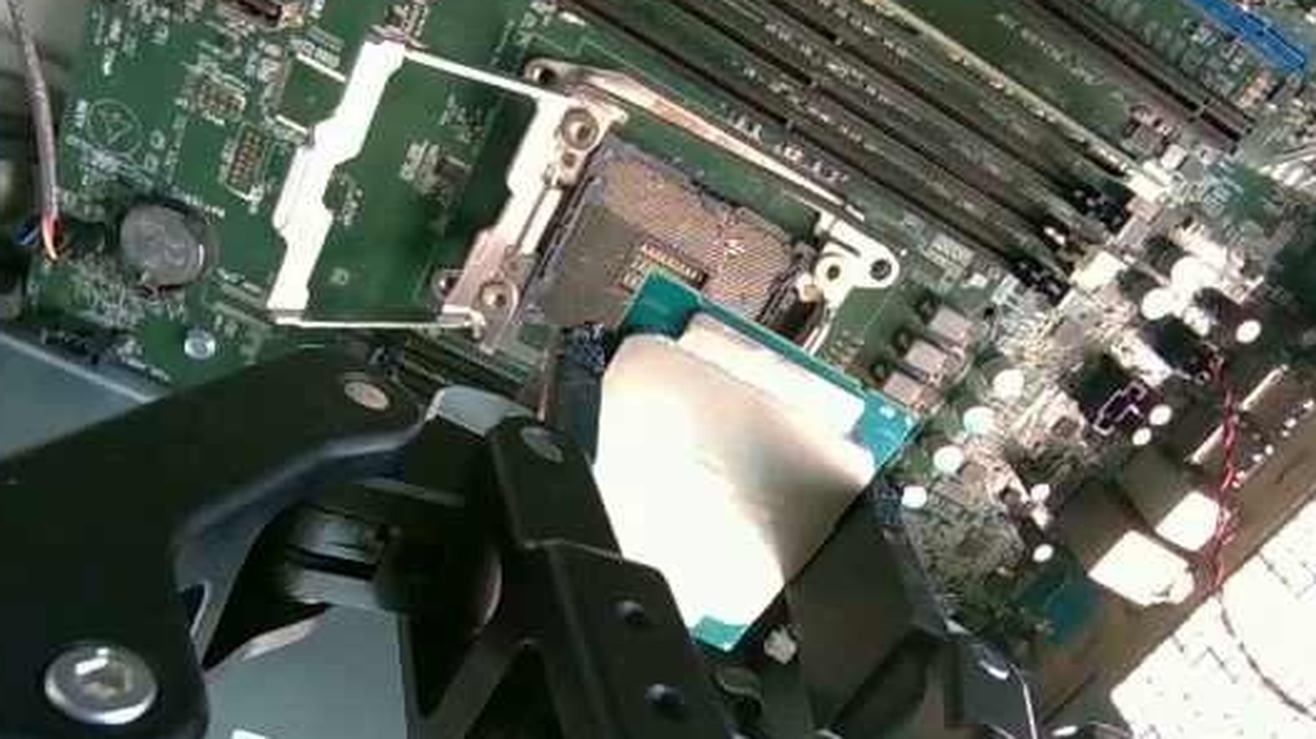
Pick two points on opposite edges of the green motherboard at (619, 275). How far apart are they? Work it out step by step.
Real span ≈ 31.9 cm
Edge pixels: (33, 275), (1277, 275)
Span in the image = 1277 - 33 = 1244 px
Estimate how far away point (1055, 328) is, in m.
0.258
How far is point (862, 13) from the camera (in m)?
0.215
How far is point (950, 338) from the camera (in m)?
0.254
